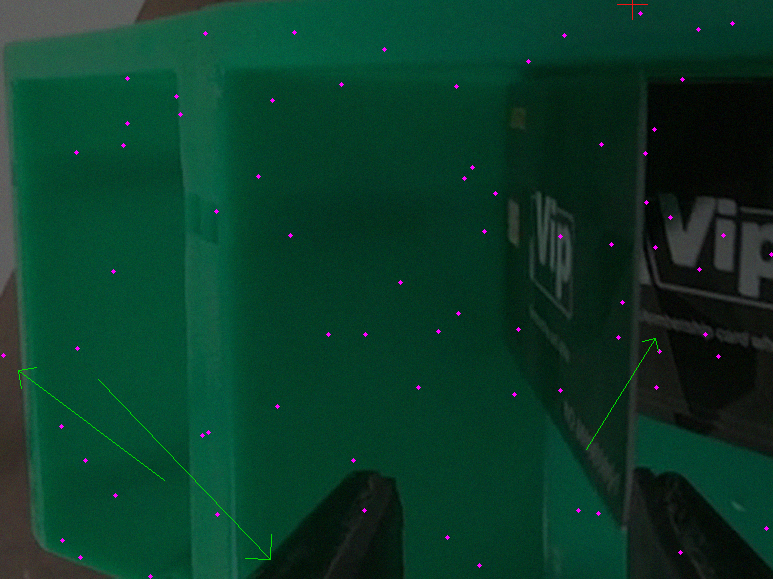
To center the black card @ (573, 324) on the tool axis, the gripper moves 8 mm to the right and 5 mm up.
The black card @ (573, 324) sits 123 mm from the camera.
